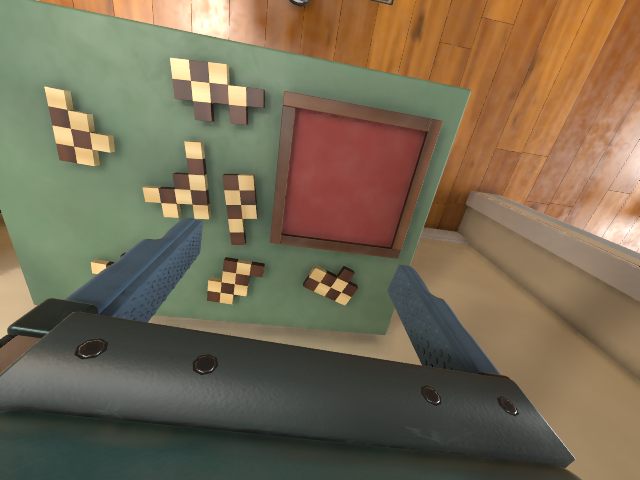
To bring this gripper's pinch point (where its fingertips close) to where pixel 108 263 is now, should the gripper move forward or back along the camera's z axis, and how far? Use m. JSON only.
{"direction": "forward", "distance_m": 0.315}

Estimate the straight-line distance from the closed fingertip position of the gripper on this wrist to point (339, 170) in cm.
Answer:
28.7

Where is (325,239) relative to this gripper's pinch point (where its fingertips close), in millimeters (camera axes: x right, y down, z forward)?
(19, -11, 305)

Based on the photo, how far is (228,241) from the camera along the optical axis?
1.540ft

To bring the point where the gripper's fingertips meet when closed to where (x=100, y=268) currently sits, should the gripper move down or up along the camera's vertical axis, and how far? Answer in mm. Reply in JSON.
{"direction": "down", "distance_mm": 39}

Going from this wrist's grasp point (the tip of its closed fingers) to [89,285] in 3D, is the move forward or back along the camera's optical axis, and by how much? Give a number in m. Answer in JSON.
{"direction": "back", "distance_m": 0.072}

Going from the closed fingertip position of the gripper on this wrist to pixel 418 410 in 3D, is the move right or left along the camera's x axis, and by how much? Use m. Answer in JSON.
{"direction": "right", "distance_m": 0.031}

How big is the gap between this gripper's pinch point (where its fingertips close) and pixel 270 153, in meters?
0.303

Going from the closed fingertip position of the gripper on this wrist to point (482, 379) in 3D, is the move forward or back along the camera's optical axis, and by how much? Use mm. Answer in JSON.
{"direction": "back", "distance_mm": 82}

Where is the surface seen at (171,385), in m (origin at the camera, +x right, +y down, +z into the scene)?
(-0.027, 0.026, 0.048)

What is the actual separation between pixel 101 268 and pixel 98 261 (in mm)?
13

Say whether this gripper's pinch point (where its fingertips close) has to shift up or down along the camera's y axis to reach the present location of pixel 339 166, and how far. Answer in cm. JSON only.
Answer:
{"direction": "up", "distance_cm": 12.3}

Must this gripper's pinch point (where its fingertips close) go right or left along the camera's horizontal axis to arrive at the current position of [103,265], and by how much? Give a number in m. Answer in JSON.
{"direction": "left", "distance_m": 0.366}

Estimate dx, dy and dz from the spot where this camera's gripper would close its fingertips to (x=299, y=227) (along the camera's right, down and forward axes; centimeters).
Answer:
(-2.5, -3.2, 29.6)

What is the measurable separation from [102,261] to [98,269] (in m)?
0.015

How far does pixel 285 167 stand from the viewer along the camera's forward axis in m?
0.397

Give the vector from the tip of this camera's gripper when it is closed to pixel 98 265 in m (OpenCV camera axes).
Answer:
(-0.374, 0.034, 0.310)

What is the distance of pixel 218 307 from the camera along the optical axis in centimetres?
52.9

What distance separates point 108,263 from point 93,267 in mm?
24

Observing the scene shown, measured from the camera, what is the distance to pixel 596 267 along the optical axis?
2.349 feet
